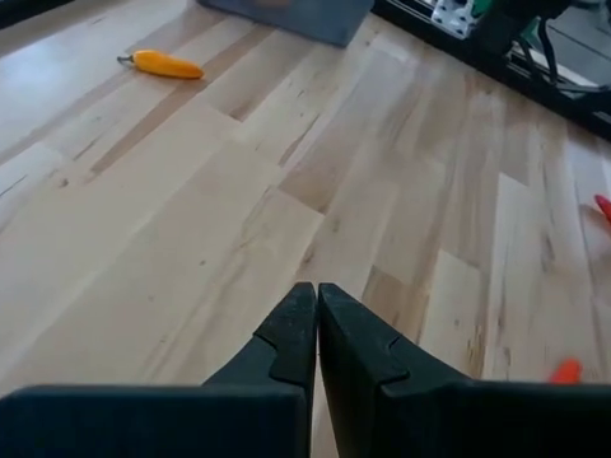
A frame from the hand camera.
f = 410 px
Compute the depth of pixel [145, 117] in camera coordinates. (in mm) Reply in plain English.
It's about 287 mm away.
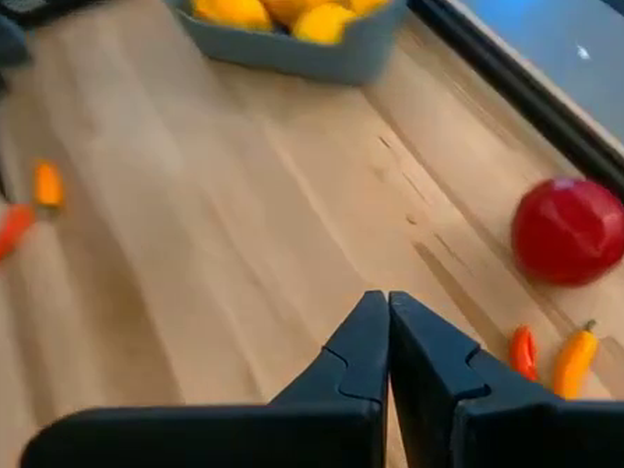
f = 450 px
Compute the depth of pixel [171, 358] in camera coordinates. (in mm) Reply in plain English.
It's about 299 mm away.
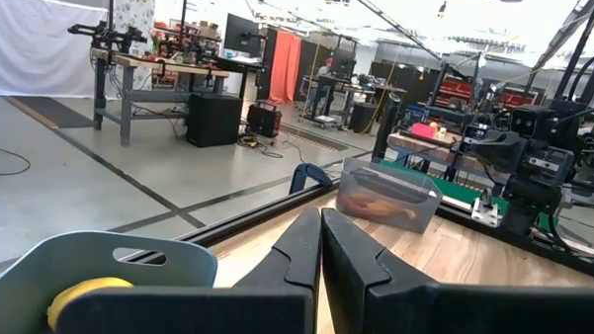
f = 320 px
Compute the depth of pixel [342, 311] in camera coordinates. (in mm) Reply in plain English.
It's about 77 mm away.
